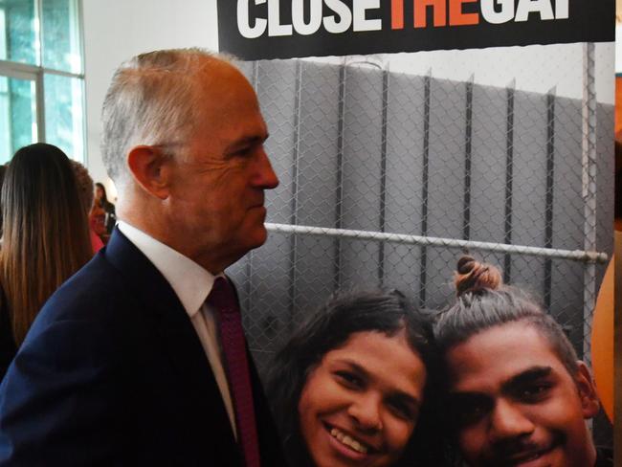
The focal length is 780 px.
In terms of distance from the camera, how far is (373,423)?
2604mm

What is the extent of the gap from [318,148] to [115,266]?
1599mm

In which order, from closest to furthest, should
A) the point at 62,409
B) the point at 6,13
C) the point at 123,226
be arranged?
the point at 62,409 → the point at 123,226 → the point at 6,13

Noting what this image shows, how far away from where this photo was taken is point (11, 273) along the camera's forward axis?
220 centimetres

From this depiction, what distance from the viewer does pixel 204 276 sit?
1246mm

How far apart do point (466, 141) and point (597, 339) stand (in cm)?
76

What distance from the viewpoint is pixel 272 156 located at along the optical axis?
272 cm

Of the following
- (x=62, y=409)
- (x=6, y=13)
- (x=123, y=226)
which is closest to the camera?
(x=62, y=409)

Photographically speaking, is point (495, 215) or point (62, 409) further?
point (495, 215)

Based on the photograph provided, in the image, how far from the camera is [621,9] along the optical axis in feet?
10.1

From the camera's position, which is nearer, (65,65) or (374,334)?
(374,334)

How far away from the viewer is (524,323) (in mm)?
2553

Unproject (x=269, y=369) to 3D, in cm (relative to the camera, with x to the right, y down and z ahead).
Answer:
(-15, 48, 277)

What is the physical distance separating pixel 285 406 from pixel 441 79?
1230 mm

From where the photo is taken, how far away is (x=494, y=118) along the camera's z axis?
2539mm

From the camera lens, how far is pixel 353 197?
2.65 meters

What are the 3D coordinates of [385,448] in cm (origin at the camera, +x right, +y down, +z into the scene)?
(25, 72, 261)

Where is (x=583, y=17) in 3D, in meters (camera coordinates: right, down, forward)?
(0.83, -0.66, 2.40)

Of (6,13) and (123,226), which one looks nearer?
(123,226)

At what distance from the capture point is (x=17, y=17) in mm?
7848

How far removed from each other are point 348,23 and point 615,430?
5.43 ft

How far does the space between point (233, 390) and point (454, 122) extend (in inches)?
62.2

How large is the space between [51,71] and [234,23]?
5.97m
